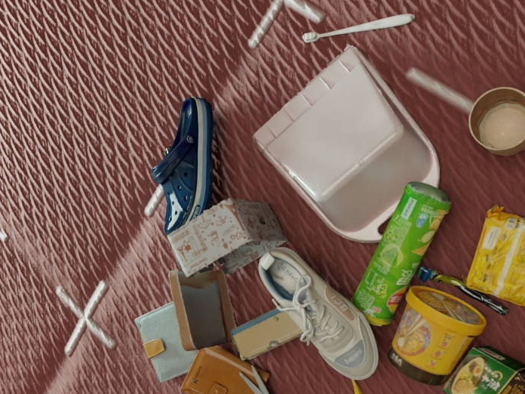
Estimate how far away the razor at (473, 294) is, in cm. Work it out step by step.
Edges: (418, 270), (508, 309)
Actual span parallel to the image plane ≈ 14.7 cm
Span in pixels = √((508 − 418)² + (309 − 270)²) = 98 px
Focal length ≈ 690 px
Depth = focal length × actual span ÷ span in pixels = 690 × 14.7 ÷ 98 = 103.5 cm
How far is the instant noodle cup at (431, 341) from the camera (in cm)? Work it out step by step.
Edges: (452, 295), (415, 379)
Actual span parallel to the image plane ≈ 13.7 cm
Span in pixels = √((452 − 415)² + (379 − 295)²) = 92 px
Depth = focal length × actual span ÷ span in pixels = 690 × 13.7 ÷ 92 = 102.8 cm
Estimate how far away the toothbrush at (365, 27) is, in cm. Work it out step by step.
Edges: (302, 39), (414, 17)
Actual span parallel to the image plane ≈ 18.2 cm
Span in pixels = √((414 − 302)² + (39 − 17)²) = 114 px
Depth = focal length × actual span ÷ span in pixels = 690 × 18.2 ÷ 114 = 110.2 cm
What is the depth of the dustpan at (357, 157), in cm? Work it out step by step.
Edges: (327, 66), (438, 186)
Actual span parallel to the image plane ≈ 26.2 cm
Span in pixels = √((438 − 327)² + (186 − 66)²) = 163 px
Depth = focal length × actual span ÷ span in pixels = 690 × 26.2 ÷ 163 = 110.9 cm
